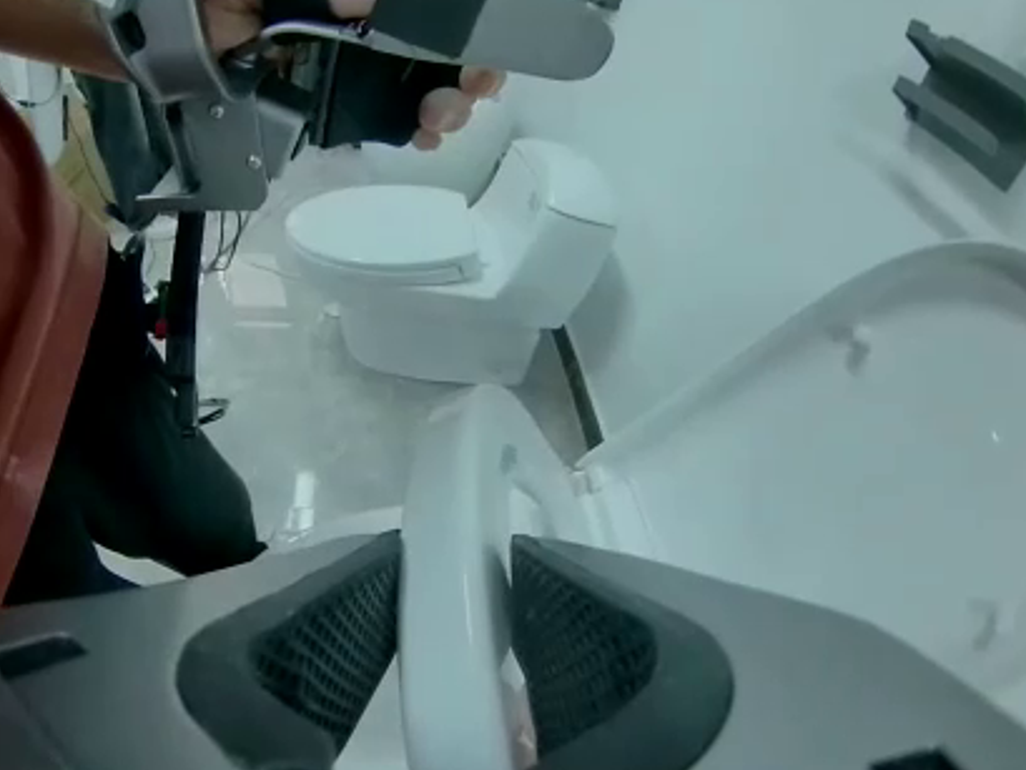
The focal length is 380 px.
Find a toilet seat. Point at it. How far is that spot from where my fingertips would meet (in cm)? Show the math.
Where the fingertips would meet: pixel (439, 537), depth ≈ 10.7 cm
Toilet seat: pixel (370, 232), depth ≈ 75.4 cm
Ahead = object depth - fingertip depth = 75.4 - 10.7 = 64.7 cm
Right of the fingertips ≈ -18.6 cm
Down from the fingertips ≈ -31.8 cm
Straight-line distance = √(ahead² + right² + down²) = √(64.7² + (-18.6)² + (-31.8)²) = 74.5 cm
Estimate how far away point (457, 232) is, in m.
0.80
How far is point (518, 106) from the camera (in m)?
1.66
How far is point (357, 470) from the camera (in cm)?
91.1
